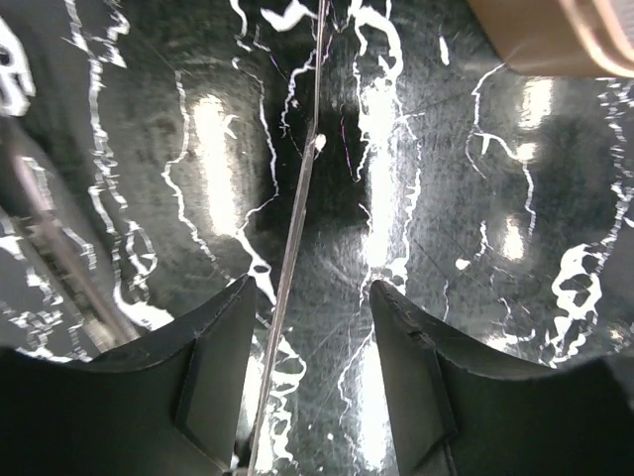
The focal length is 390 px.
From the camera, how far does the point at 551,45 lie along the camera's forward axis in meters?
0.118

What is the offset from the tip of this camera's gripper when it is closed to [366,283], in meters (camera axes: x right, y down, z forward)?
(0.025, 0.001, 0.040)

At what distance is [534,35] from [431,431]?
12.0 centimetres

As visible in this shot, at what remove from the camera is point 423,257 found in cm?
18.5

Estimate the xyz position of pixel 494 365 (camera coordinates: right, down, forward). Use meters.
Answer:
(0.032, 0.022, 0.070)

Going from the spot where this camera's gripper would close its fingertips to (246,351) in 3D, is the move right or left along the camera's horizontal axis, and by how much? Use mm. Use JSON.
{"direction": "left", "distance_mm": 22}

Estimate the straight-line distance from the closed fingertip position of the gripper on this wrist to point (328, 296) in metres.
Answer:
0.044

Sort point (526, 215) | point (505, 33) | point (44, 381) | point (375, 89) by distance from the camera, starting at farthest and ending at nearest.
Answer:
point (526, 215) > point (375, 89) > point (505, 33) > point (44, 381)

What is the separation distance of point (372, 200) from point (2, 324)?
0.195 metres

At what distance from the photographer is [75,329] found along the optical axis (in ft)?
0.643

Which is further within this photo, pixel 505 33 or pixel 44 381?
pixel 505 33

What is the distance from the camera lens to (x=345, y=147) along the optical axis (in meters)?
0.163

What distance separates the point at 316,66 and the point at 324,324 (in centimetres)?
12.1

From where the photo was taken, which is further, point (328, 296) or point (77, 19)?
point (328, 296)

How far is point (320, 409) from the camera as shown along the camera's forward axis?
223 millimetres

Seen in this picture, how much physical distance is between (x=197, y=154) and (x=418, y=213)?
0.100 m

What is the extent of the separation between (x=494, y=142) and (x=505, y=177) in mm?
17

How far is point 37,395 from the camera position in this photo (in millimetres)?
36

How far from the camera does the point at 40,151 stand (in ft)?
0.524

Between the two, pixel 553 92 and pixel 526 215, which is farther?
pixel 526 215

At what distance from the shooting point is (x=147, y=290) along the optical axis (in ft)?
0.616

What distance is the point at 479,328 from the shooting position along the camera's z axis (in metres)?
0.203

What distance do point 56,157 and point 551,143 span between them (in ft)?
0.690

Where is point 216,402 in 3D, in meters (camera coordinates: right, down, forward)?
(-0.024, 0.038, 0.091)

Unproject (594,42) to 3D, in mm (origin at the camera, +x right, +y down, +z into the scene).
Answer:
(74, -53, 102)

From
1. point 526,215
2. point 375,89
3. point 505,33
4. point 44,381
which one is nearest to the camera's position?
point 44,381

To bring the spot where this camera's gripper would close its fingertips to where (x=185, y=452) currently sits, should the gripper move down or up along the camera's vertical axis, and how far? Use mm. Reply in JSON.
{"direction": "down", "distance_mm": 21}
